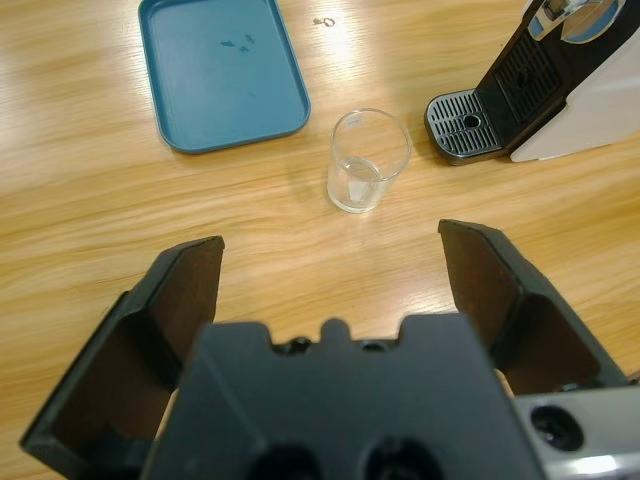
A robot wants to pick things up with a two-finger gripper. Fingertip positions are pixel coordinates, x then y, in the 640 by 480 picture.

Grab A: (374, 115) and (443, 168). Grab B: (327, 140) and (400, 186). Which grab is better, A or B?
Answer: B

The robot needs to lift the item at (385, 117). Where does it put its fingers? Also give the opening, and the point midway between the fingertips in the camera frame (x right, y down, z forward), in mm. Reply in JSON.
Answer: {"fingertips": [[328, 135], [401, 188]], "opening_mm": 89, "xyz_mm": [37, -95, 290]}

